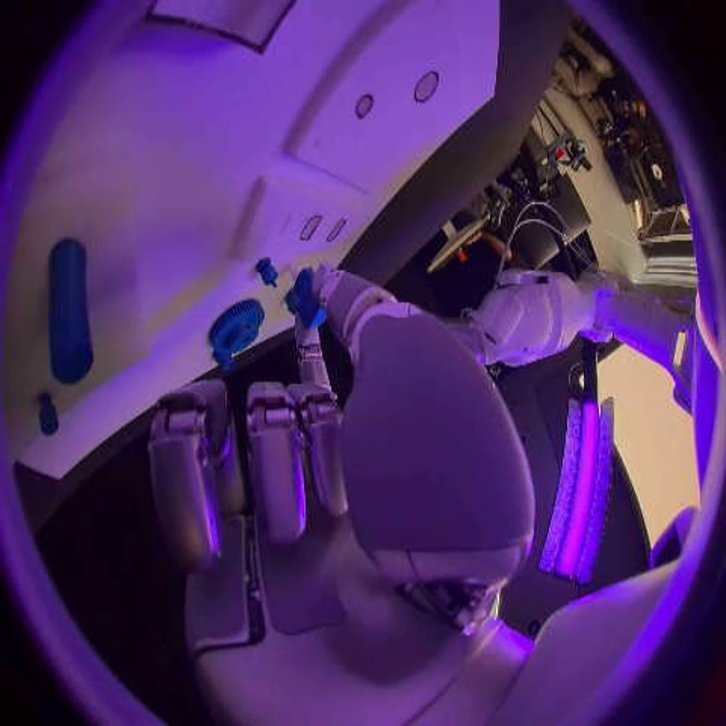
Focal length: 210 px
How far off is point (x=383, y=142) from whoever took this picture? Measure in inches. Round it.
5in
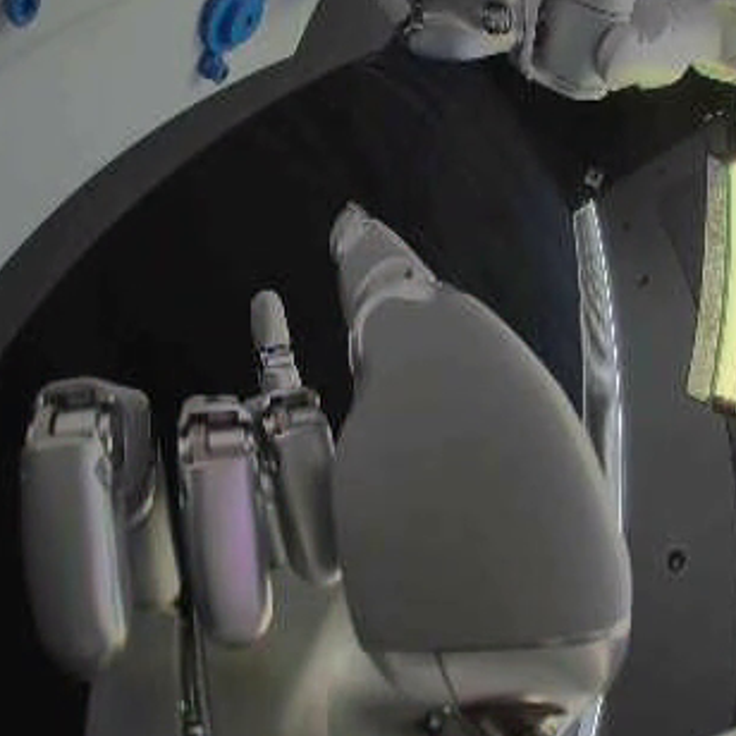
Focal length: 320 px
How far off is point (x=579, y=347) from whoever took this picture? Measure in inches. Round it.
68in
